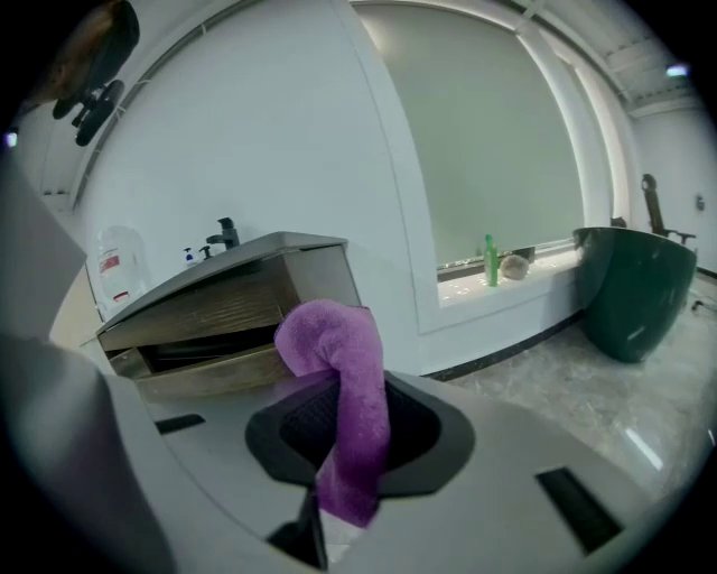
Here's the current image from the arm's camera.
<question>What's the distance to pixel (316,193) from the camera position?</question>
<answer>535 mm.</answer>
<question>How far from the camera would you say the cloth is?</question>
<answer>86 mm.</answer>
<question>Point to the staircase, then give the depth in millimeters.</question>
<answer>There isn't a staircase in this view.</answer>
